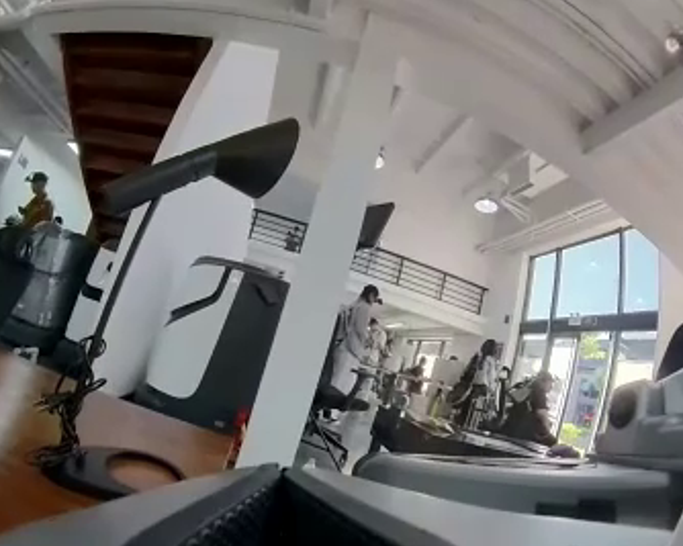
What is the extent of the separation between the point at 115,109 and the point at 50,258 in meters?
1.416

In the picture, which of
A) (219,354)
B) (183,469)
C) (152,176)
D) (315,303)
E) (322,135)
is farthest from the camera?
(322,135)

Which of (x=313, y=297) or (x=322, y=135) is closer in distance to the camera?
(x=313, y=297)

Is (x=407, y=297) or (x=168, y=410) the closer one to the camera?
(x=168, y=410)

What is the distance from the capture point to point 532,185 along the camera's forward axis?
19.003ft

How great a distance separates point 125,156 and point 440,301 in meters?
6.650

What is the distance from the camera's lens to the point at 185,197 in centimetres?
176.4

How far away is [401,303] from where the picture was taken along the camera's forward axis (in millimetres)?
6986

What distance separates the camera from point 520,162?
589.5 cm

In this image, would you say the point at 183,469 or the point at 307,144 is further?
the point at 307,144

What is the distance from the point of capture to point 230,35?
5.371ft

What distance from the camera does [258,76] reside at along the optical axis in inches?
100.65

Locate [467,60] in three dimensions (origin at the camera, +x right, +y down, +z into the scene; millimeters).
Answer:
(790, -1281, 1713)

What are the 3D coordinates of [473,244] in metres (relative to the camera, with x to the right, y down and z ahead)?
(3.186, -0.727, 7.492)

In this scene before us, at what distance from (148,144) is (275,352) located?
2375mm

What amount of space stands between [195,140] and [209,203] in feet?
2.376

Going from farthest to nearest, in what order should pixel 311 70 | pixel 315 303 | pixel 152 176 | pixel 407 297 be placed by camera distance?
pixel 407 297
pixel 311 70
pixel 315 303
pixel 152 176

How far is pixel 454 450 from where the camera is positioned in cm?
92.3

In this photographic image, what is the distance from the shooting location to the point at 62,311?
1.872 m

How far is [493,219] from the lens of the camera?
295.77 inches

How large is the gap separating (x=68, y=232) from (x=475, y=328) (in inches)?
300.95

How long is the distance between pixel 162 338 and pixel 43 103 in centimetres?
290.7

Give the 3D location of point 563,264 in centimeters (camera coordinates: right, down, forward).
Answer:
(490.4, -29.7, 640.2)
